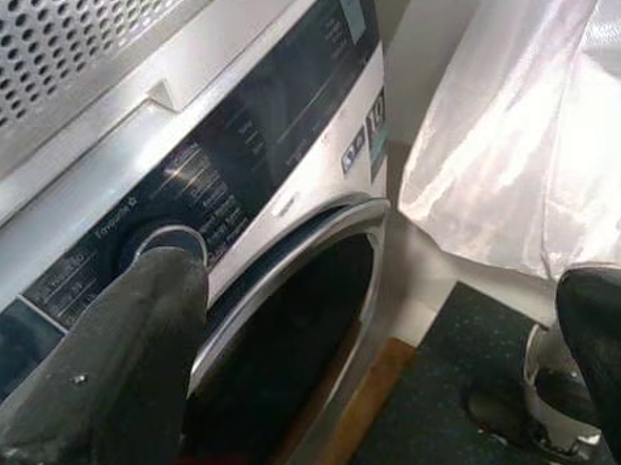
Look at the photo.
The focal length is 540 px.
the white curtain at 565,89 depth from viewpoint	42 centimetres
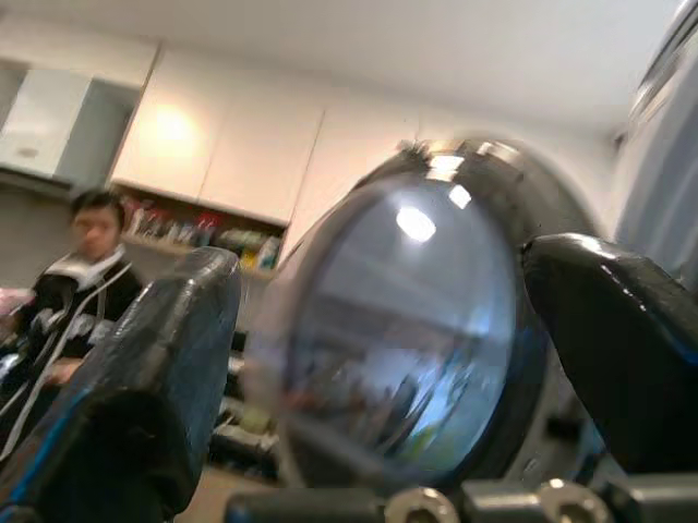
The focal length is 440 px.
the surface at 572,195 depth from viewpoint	41 centimetres
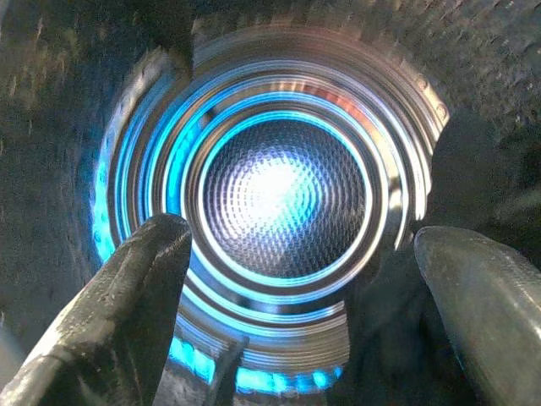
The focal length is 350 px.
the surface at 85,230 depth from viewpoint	47 centimetres
